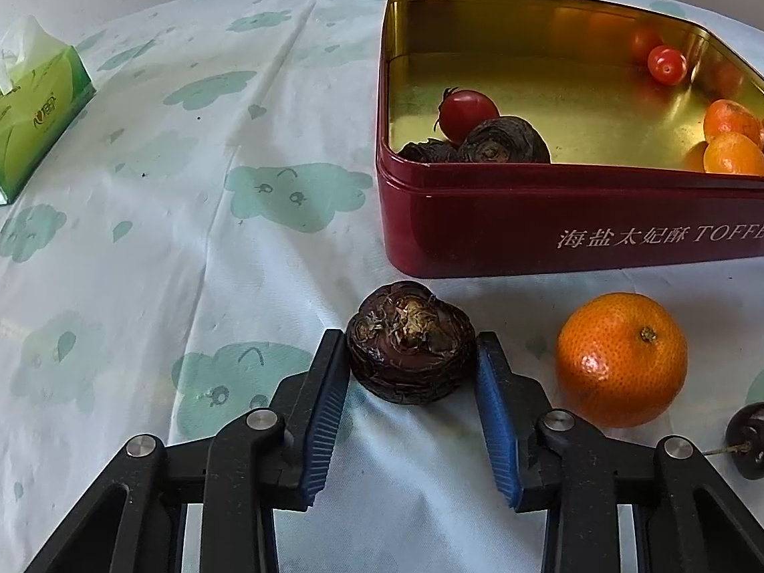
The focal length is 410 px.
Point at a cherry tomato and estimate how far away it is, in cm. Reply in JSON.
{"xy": [668, 64], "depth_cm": 23.2}
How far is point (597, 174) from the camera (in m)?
0.112
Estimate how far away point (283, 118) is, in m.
0.217
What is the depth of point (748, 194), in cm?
11.6
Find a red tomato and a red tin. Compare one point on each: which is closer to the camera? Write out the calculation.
Red tomato: pixel (468, 112), depth ≈ 17.8 cm
Red tin: pixel (607, 224), depth ≈ 12.8 cm
Compare the depths: 12.8 < 17.8
Answer: red tin
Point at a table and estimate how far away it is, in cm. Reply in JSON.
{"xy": [206, 251], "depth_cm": 15.6}
